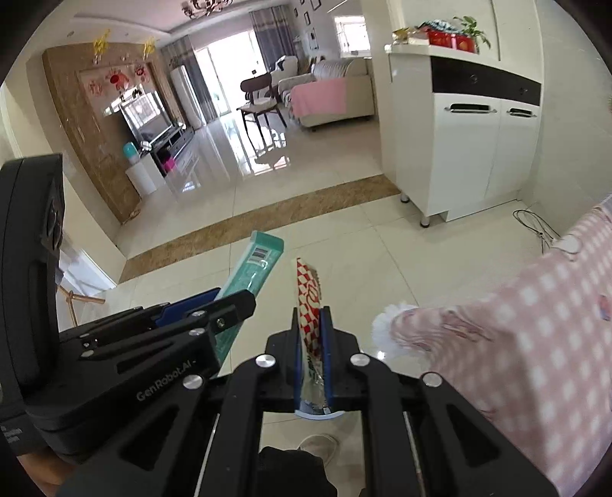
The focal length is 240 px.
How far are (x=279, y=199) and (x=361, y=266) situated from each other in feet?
2.525

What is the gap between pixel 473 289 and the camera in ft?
2.670

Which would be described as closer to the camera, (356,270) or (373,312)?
(373,312)

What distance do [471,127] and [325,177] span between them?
3.467 ft

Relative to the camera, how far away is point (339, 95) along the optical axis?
1.990 meters

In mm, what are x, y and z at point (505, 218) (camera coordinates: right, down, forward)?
(1157, -218, 1005)

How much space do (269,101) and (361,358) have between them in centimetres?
303.7

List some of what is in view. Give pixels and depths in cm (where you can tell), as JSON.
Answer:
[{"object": "white cabinet", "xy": [470, 153], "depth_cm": 78.5}, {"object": "brown inlaid band", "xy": [267, 218]}, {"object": "pink checked cloth", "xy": [535, 313]}, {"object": "sofa", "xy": [336, 91], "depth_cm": 195.4}, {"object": "dark chair", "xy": [260, 97], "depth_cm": 252.5}]

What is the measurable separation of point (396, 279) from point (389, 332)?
0.735 m

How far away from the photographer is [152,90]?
283.7 centimetres

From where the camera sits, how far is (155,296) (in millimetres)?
1157

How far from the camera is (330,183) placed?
1.526 metres

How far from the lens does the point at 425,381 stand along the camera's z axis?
0.063 meters

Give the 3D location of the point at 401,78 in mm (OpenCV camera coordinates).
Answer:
(391, -747, 727)

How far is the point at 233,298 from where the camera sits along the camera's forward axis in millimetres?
133

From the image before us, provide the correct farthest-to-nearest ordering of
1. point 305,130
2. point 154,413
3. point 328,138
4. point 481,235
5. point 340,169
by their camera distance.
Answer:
point 305,130 > point 328,138 > point 340,169 > point 481,235 > point 154,413

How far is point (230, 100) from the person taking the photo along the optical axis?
4.310 m

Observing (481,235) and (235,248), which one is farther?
(235,248)
